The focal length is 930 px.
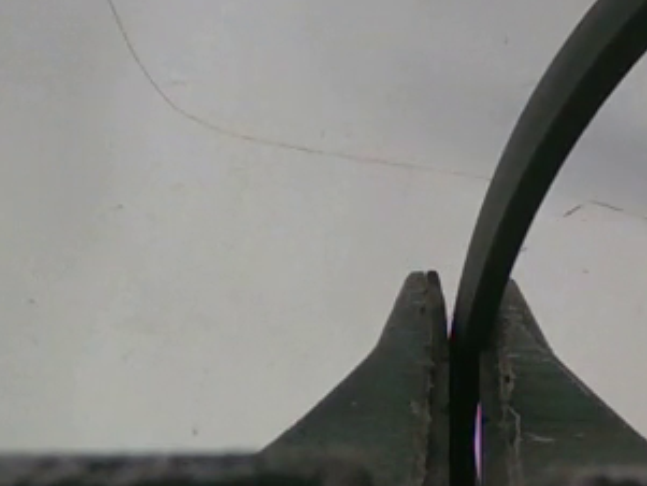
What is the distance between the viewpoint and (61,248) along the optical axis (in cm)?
26.8

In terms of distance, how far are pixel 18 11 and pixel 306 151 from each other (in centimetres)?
8.4

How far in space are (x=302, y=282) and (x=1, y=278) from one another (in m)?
0.08

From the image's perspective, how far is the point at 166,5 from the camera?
0.831ft

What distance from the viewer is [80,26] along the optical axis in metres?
0.26

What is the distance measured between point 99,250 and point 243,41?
0.07 m

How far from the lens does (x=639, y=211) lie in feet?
0.82

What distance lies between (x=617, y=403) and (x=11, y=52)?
0.631ft

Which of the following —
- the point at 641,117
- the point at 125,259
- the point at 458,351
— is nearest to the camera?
the point at 458,351

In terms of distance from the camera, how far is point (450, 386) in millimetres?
101

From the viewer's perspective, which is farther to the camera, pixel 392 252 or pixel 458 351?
pixel 392 252

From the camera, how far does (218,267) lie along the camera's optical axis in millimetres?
264

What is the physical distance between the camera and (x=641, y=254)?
0.25m

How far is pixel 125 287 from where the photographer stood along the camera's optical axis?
268 mm

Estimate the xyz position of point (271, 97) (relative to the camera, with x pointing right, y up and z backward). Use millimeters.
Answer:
(-13, 40, -255)

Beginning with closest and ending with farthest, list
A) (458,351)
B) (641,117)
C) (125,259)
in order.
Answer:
(458,351) → (641,117) → (125,259)

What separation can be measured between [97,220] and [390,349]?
0.554 feet

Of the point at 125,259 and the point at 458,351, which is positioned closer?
the point at 458,351

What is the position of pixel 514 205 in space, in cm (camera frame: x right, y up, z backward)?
(2.2, 0.4, -10.6)

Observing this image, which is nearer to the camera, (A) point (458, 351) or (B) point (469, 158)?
(A) point (458, 351)

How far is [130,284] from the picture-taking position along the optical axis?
0.27m

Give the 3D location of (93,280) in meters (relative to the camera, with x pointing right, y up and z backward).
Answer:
(-0.061, -0.010, -0.268)
